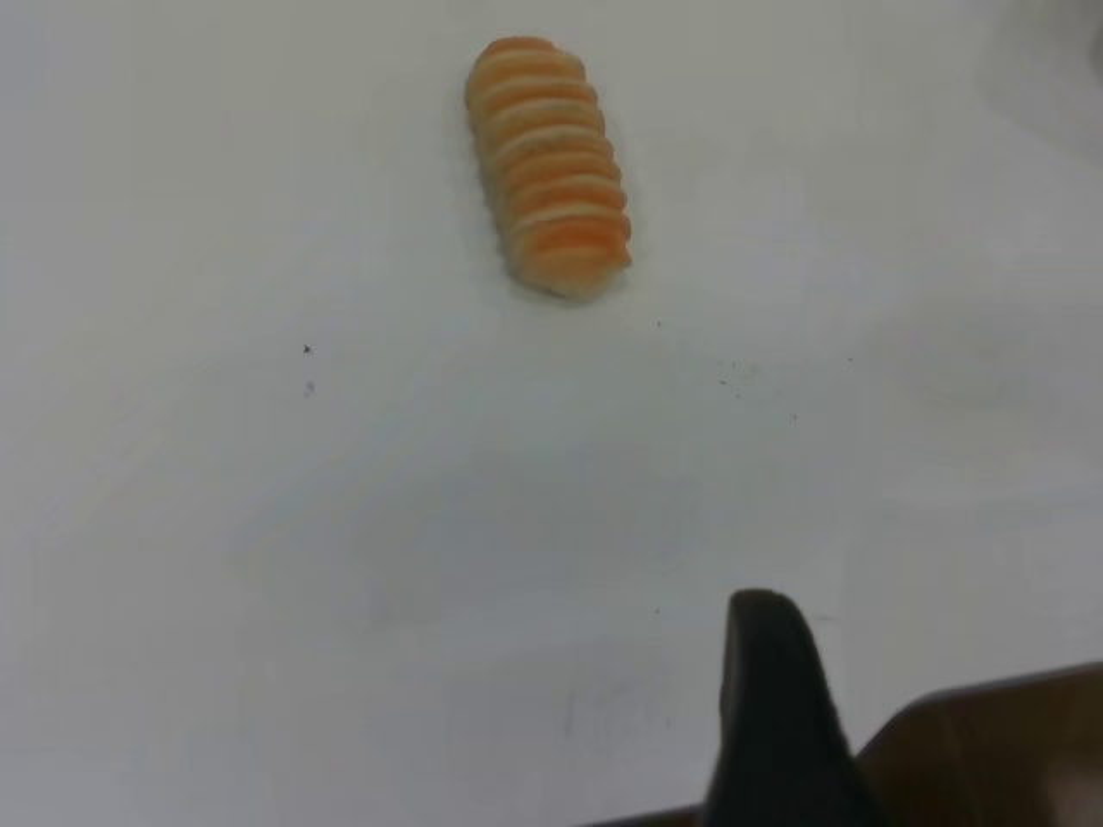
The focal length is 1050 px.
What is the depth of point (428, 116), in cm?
54.5
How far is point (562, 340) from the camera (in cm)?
47.5
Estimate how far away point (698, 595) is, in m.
0.410
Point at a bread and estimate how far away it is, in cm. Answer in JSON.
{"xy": [538, 124], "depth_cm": 46.5}
